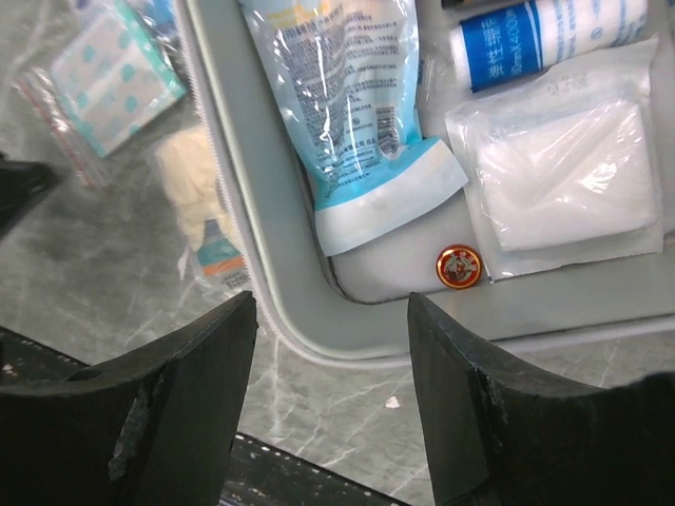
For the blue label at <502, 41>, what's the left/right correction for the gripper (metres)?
right: 0.077
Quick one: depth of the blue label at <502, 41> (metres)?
0.191
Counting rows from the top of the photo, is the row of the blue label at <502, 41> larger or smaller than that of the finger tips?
smaller
